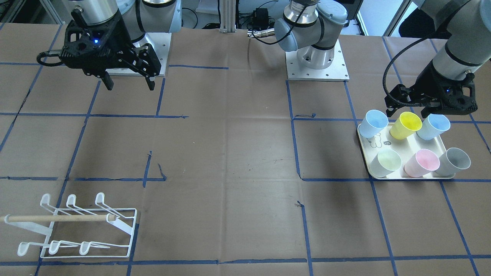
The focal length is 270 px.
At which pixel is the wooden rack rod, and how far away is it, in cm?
(106, 217), 60.5 cm
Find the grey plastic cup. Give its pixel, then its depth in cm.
(455, 159), 87.8 cm
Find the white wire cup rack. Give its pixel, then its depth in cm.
(109, 239), 74.8 cm
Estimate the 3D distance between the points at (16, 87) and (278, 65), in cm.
100.1
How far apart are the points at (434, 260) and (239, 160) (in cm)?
63.8
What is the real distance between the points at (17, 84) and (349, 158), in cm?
123.9
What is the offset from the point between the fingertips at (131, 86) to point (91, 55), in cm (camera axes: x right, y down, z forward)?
1.3, -1.4, -17.5
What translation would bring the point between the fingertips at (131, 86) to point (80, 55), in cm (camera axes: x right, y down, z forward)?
-0.4, -1.3, -17.6
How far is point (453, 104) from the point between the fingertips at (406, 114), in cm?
18.3
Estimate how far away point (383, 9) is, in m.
2.636
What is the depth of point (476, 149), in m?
0.957
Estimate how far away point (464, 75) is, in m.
0.507
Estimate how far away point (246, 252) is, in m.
0.747
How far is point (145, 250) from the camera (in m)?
0.739
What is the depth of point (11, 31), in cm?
114.8
